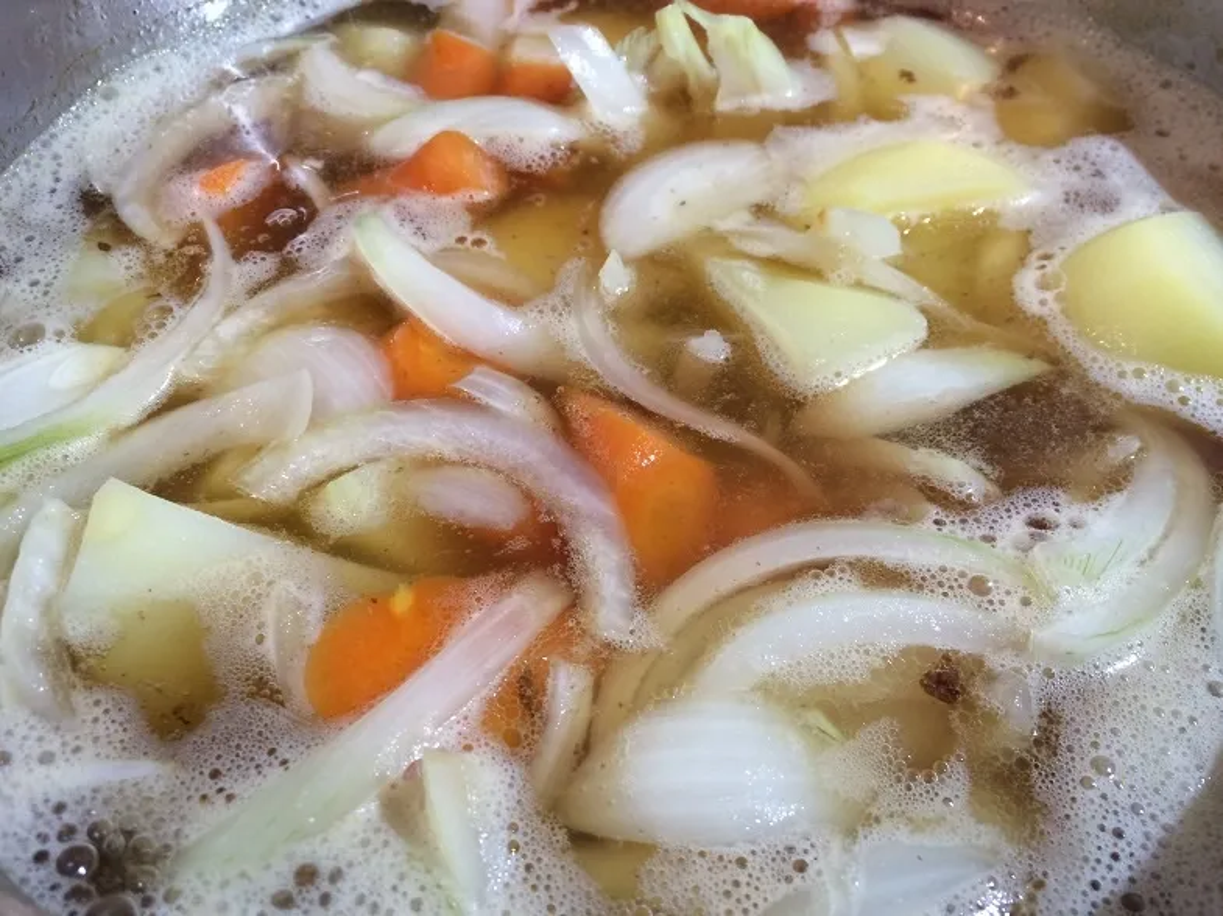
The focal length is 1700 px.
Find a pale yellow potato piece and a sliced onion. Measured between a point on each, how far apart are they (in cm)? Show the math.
Pale yellow potato piece: at (916, 181), depth ≈ 33.3 cm
Sliced onion: at (494, 454), depth ≈ 29.3 cm
Difference across the image ≈ 9.6 cm
Depth difference = 33.3 - 29.3 = 4.0 cm
Distance = sqrt(difference across the image^2 + depth difference^2) = sqrt(9.6^2 + 4.0^2) = 10.4 cm
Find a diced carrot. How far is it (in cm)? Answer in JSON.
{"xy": [647, 485], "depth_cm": 28.9}
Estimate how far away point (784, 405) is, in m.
0.30
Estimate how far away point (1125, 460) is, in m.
0.30
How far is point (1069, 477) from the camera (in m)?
0.29
